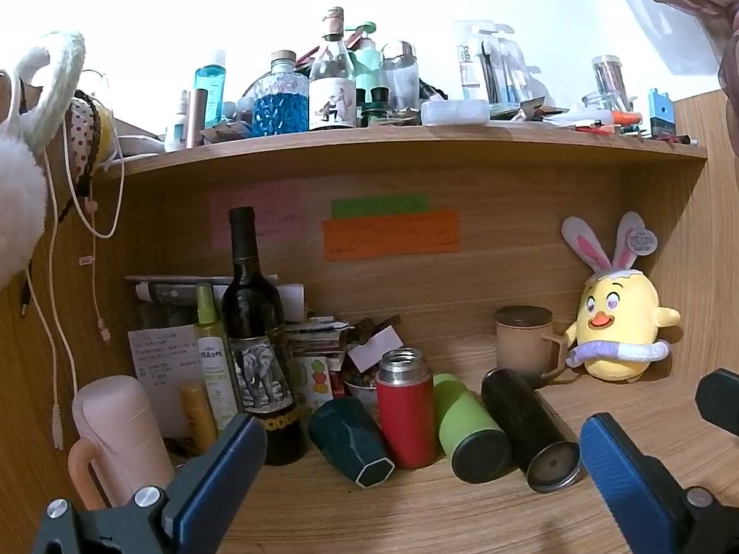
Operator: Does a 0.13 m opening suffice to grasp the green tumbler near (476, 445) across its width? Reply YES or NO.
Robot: YES
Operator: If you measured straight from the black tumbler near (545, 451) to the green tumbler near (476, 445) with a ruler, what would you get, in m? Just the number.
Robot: 0.067
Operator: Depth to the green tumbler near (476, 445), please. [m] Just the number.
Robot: 0.349
